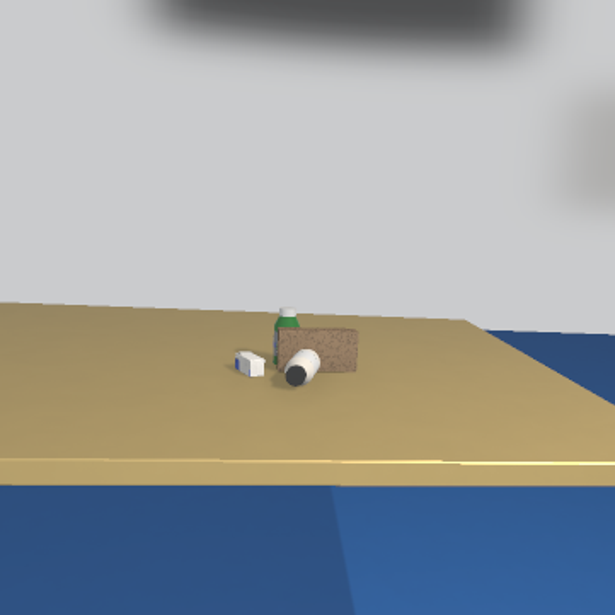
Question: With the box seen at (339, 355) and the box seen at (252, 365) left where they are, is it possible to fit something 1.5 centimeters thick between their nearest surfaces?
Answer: yes

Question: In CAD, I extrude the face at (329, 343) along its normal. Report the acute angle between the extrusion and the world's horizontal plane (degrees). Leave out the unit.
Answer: 0

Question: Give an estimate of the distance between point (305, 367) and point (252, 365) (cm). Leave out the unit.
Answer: 10.0

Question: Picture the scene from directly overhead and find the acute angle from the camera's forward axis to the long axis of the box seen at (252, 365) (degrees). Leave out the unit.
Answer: 31

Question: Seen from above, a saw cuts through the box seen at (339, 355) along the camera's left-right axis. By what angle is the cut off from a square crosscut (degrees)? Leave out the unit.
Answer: 82

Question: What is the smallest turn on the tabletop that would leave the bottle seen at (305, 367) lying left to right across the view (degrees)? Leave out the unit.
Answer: 79

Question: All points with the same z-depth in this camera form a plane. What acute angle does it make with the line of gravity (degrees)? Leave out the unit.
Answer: 9

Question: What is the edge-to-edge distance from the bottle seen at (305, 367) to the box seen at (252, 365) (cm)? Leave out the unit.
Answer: 4.2

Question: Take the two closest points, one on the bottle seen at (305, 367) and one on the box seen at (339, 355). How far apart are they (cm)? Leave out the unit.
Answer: 1.2

